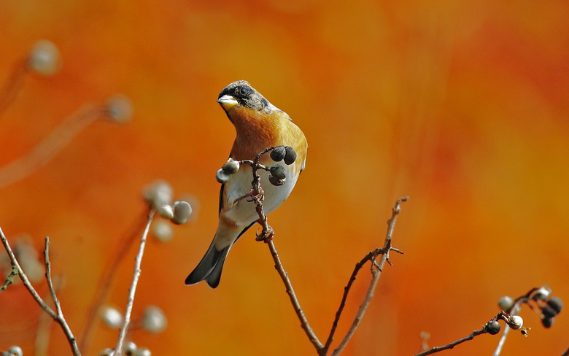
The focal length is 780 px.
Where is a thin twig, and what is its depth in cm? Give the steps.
Location: (268, 241)
Opposite edges: (248, 160), (316, 349)
Apparent size = sqrt((316 - 248)^2 + (349 - 160)^2) = 201 px
Real size ≈ 12.3 cm
Depth = focal length * real size / apparent size = 780 * 12.3 / 201 = 47.7 cm
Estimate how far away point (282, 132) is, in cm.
60.3
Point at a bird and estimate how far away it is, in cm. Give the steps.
Location: (246, 146)
Opposite edges: (214, 287), (268, 102)
Apparent size = sqrt((268 - 214)^2 + (287 - 102)^2) = 193 px
Real size ≈ 15.3 cm
Depth = focal length * real size / apparent size = 780 * 15.3 / 193 = 61.8 cm
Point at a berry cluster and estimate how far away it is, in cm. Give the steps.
Location: (272, 170)
Opposite edges: (215, 175), (295, 159)
Apparent size = sqrt((295 - 215)^2 + (175 - 159)^2) = 82 px
Real size ≈ 4.7 cm
Depth = focal length * real size / apparent size = 780 * 4.7 / 82 = 44.7 cm
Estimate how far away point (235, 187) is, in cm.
62.8
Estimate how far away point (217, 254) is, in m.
0.719
